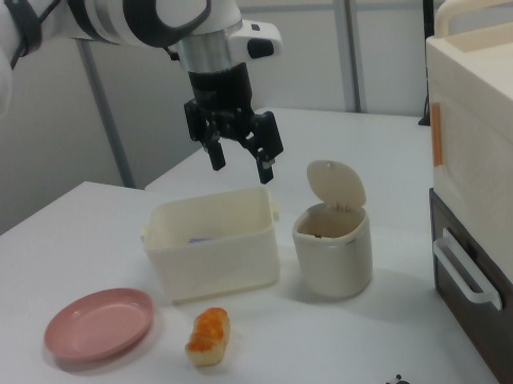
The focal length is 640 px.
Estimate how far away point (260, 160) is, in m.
0.87
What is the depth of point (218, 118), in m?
0.87
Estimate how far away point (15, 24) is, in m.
0.67
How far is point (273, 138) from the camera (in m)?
0.85
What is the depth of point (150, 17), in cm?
67.1
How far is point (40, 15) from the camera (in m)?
0.69
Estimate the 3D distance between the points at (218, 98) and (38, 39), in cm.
21.2
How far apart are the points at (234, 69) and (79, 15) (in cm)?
19.3
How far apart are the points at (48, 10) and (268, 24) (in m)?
0.26
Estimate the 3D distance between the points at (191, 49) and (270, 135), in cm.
14.4
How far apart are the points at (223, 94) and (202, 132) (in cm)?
12.7
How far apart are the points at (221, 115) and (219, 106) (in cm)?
3.9
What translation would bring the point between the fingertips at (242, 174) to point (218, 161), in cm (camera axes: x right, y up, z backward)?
-3.8, 2.0, -1.3
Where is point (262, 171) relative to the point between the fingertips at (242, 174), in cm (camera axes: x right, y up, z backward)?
3.4, -0.1, 4.2
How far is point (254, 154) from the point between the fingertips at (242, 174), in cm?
6.7
